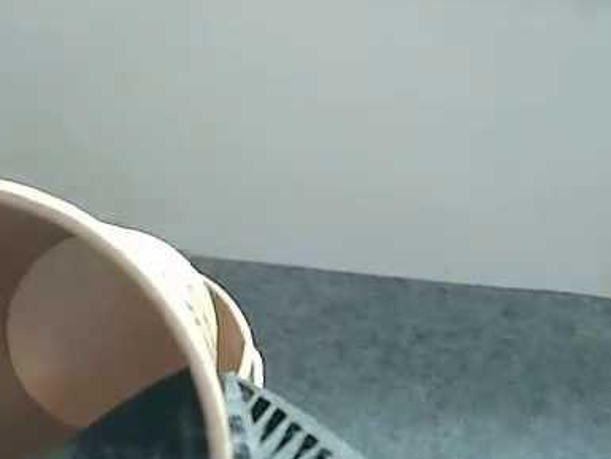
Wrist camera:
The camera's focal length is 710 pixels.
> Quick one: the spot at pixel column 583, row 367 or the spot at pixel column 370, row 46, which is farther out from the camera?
The spot at pixel column 583, row 367 is farther.
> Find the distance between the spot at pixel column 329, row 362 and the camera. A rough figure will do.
Estimated at 43 centimeters.
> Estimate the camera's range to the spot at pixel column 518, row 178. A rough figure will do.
The spot at pixel column 518, row 178 sits about 44 centimeters away.
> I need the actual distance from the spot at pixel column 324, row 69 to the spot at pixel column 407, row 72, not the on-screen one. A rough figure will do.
~4 centimeters
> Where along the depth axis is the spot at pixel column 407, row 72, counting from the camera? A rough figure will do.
It's 39 centimeters away.
